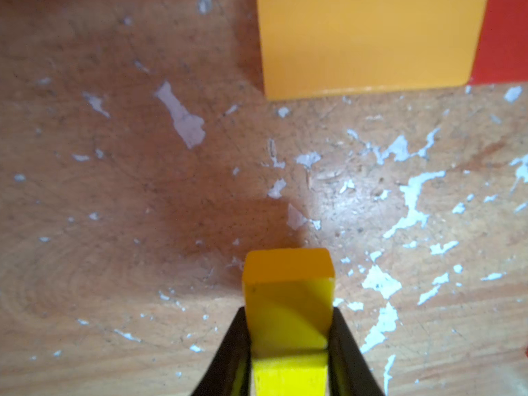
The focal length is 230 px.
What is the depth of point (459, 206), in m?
0.102
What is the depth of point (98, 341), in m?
0.103
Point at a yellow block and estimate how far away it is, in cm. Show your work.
Position in the image: (343, 41)
Edges: (261, 45), (476, 45)
Size in the image = 476 − 261 = 215 px
Real size ≈ 6.1 cm
Depth = focal length × real size / size in the image = 230 × 6.1 / 215 = 6.5 cm
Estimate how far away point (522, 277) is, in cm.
12.7
